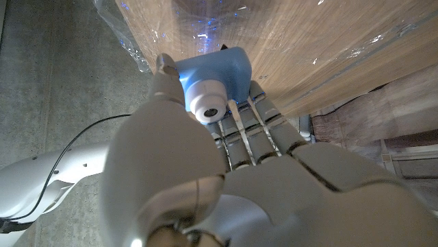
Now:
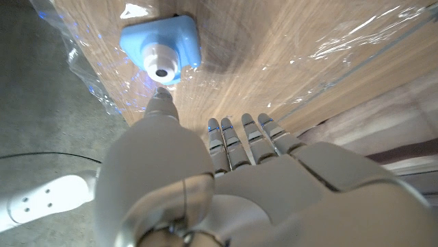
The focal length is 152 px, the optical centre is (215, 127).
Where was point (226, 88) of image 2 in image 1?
[266, 35]
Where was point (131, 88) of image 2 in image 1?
[160, 38]
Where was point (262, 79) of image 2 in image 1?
[314, 21]
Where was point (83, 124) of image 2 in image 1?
[120, 90]
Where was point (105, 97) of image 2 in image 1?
[136, 52]
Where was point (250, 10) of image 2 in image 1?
out of view
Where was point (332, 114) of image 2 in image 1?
[396, 75]
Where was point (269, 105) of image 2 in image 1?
[315, 61]
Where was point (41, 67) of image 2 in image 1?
[80, 35]
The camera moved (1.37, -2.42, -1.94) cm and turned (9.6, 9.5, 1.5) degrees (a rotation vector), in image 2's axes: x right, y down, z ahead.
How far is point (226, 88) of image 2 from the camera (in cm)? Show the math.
Match in image 1: (266, 35)
Lens distortion: small, but non-square pixels can throw off triangulation
Depth by eye ≈ 30.2 cm
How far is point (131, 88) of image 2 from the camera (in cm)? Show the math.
Match in image 1: (160, 38)
Lens distortion: small, but non-square pixels can throw off triangulation
Depth by eye ≈ 25.5 cm
